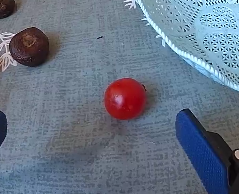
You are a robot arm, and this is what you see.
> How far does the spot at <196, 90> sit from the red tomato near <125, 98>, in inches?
approx. 2.4 inches
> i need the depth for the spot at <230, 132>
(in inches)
approx. 5.3 inches
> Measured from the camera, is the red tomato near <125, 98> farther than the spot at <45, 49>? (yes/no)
no
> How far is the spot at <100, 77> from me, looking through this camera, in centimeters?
approx. 17.1 centimeters
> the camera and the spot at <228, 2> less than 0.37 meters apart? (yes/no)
yes
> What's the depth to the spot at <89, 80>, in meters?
approx. 0.170 meters
